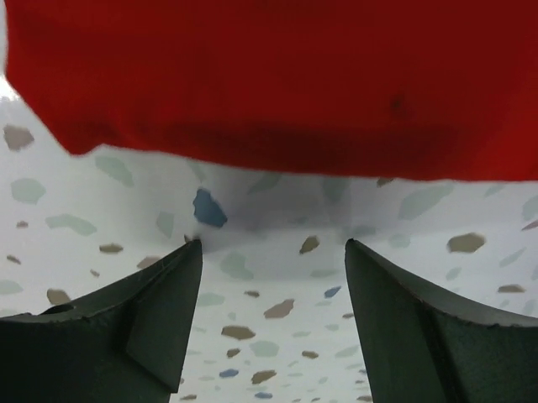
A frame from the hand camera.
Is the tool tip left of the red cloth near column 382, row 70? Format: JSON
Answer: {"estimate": true}
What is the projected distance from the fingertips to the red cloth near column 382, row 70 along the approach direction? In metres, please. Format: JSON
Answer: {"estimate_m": 0.011}
